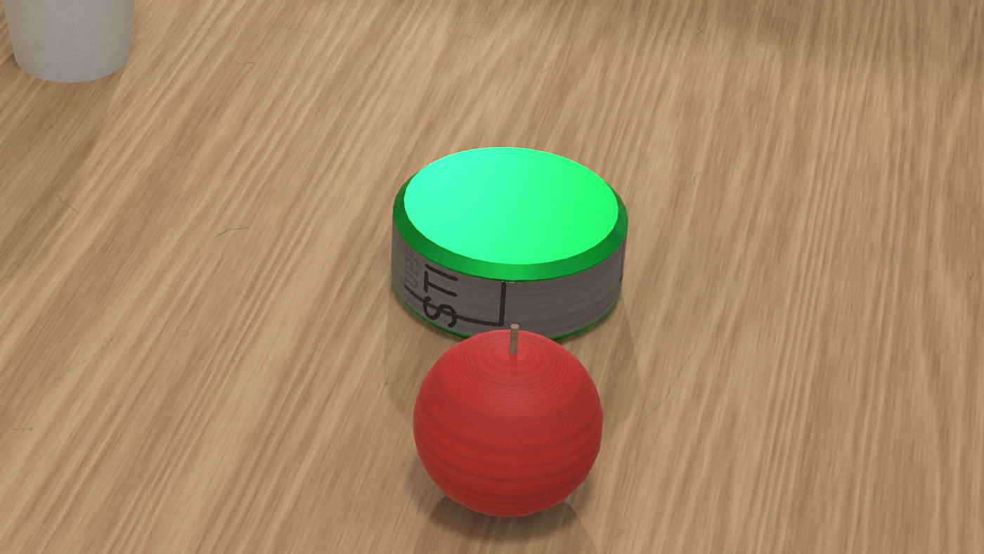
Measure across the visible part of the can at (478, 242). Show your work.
Real size ≈ 8.3 cm
Edges: (391, 240), (625, 246)
Apparent size = √((625 − 391)² + (246 − 240)²) = 234 px
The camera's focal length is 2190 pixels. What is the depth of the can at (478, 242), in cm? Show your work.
Depth = focal length × real size ÷ apparent size = 2190 × 8.3 ÷ 234 = 77.7 cm
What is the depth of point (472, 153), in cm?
81.5
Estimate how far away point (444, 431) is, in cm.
67.3
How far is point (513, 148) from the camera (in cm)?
82.0
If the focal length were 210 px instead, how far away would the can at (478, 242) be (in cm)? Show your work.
Depth = focal length × real size ÷ apparent size = 210 × 8.3 ÷ 234 = 7.4 cm
